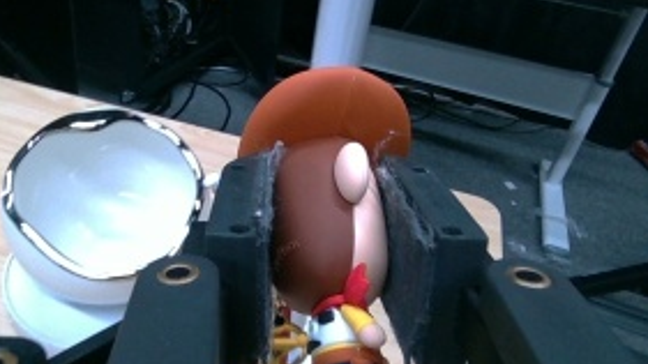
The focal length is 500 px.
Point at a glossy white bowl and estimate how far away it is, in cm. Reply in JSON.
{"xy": [102, 185], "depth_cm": 38.5}
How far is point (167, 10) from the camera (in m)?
1.844
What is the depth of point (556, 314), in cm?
6.3
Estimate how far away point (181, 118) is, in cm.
178.0
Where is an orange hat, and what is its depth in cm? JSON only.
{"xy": [328, 102], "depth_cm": 10.1}
